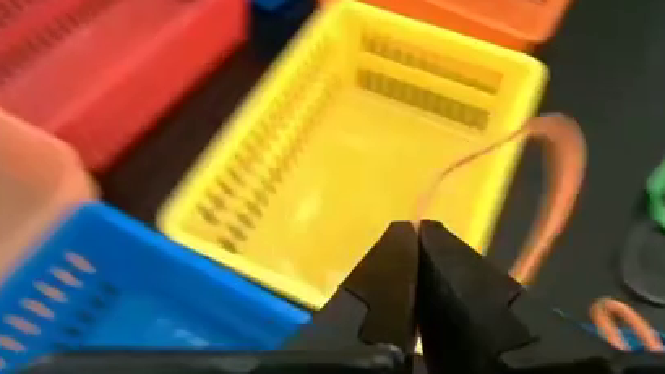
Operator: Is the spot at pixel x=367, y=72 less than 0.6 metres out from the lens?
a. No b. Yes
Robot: b.
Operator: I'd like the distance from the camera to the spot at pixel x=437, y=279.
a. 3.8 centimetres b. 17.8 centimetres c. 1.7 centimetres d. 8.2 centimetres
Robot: d.
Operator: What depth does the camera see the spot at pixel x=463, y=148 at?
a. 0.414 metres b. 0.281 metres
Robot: b.
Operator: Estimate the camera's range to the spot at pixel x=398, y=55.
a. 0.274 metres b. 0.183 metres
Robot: a.
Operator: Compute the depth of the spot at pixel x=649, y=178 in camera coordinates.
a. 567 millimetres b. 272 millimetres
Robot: b.
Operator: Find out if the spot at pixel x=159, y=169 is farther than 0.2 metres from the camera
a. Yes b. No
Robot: a.
